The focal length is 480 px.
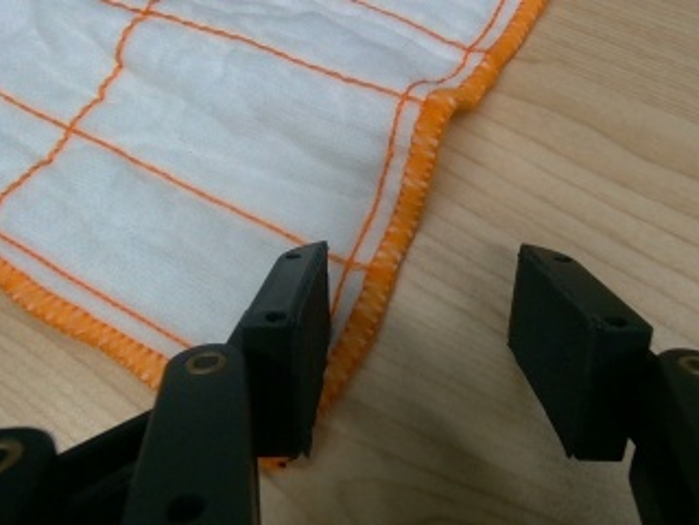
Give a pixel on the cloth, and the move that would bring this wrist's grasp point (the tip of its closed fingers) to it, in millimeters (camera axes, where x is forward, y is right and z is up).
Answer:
(184, 121), offset (29, -63, 48)

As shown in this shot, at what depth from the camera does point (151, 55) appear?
6.01 inches

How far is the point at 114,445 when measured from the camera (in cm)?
6.3

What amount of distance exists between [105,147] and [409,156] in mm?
87

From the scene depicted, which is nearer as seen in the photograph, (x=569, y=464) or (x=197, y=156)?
(x=569, y=464)

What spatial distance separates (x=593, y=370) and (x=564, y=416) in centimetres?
1.1

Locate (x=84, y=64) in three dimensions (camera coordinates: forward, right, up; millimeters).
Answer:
(153, -83, 62)

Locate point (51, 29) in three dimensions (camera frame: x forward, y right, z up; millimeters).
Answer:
(159, -97, 76)

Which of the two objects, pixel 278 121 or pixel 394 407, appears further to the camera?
pixel 278 121

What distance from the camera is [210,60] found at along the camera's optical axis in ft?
0.493

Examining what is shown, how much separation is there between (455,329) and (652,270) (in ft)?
0.170

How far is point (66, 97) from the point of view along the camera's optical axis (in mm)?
147

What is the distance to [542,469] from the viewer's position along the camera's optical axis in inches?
3.81

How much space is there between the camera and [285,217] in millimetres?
126

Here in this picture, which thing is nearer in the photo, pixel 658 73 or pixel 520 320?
pixel 520 320

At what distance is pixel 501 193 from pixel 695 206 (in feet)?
0.167

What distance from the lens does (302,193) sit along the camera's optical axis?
0.129 meters

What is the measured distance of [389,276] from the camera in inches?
4.60
